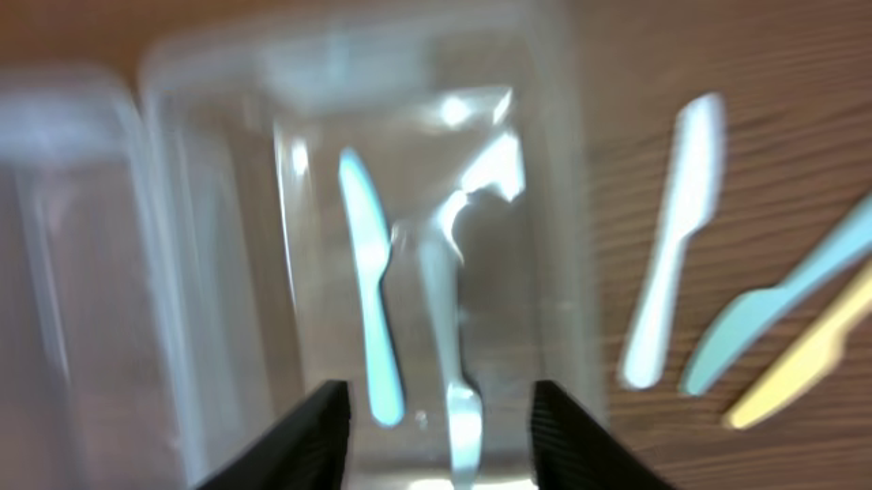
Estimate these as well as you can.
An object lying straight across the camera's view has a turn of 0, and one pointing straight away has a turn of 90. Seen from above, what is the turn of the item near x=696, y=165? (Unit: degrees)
79 deg
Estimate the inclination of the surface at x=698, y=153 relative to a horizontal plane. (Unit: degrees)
0 deg
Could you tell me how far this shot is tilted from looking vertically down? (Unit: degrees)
8 deg
